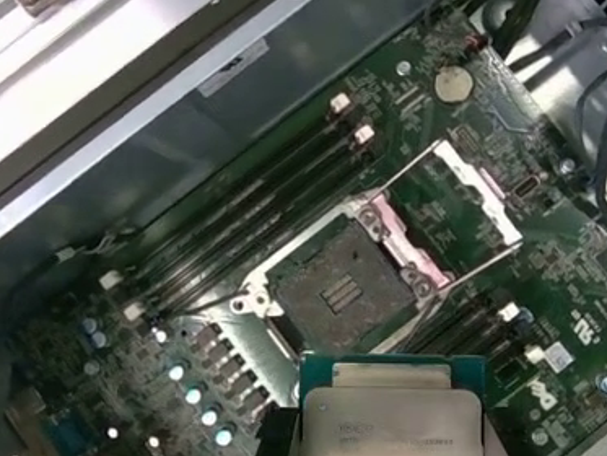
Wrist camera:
Question: Work out whether pixel <5, 258> or pixel <187, 350> is the more distant one.
Answer: pixel <187, 350>

Question: How far off is pixel <272, 295> from whoever took this picture? No need to be exact.
Answer: 13 inches

Question: Give me the depth of pixel <365, 85>. No need to be exact.
Answer: 13 inches

Question: Say the depth of pixel <487, 206>. No need to be exact.
Answer: 11 inches

Question: Say the depth of pixel <212, 342>. No need to be exact.
Answer: 14 inches

Question: i need the depth for pixel <327, 165>
No need to be exact.
Answer: 13 inches

